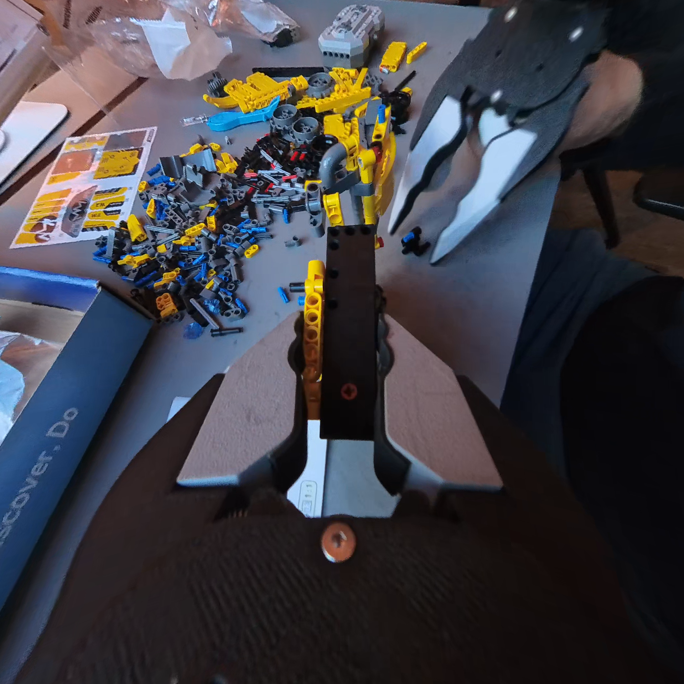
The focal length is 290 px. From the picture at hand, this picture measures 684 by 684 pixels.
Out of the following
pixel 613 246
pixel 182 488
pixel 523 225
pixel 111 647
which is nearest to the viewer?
pixel 111 647

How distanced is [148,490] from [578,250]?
47.1cm

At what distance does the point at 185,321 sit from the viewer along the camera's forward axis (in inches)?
10.17

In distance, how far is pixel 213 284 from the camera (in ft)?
0.862

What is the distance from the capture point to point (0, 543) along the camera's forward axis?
167mm

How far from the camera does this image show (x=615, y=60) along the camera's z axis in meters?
0.198

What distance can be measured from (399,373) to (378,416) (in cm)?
1.9

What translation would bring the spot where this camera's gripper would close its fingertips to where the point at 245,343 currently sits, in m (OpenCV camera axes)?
(-0.082, 0.016, 0.093)

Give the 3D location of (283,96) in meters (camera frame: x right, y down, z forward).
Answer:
(-0.073, -0.307, 0.359)

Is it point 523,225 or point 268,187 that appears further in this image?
point 268,187

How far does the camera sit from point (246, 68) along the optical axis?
422 millimetres

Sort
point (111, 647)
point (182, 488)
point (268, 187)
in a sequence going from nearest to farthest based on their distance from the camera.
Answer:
point (111, 647)
point (182, 488)
point (268, 187)

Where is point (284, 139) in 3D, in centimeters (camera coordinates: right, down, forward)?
(-6.9, -24.1, 34.1)

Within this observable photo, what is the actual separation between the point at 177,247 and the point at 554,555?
0.336m

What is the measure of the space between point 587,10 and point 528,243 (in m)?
0.142

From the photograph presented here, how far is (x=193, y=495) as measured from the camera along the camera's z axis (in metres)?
0.061

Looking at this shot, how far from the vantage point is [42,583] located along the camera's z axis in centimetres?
18.5

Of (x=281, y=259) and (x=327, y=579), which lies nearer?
(x=327, y=579)

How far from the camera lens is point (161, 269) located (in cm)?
27.6

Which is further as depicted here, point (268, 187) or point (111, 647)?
point (268, 187)

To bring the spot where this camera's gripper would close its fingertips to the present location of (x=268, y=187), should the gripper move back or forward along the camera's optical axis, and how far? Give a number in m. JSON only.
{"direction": "forward", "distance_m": 0.160}

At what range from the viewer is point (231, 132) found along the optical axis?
364 mm

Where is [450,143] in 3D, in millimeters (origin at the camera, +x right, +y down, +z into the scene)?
(83, -152, 220)

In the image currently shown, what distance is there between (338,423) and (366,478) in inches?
3.88

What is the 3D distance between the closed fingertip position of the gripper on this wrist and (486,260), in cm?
17.7

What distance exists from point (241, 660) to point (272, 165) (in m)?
0.382

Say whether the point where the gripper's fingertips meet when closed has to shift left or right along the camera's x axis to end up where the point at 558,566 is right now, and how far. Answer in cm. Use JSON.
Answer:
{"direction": "right", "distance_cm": 3.8}
